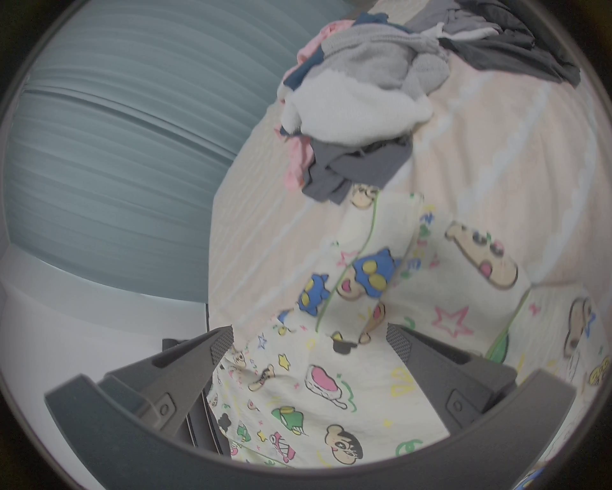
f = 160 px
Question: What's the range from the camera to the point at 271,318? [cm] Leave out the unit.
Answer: 23.0

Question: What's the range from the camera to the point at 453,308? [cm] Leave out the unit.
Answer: 8.6

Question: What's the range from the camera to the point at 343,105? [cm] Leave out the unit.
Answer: 13.2

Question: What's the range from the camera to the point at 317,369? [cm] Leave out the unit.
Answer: 14.2

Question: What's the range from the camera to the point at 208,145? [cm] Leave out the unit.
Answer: 85.1

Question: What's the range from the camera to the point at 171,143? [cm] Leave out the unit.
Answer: 75.0

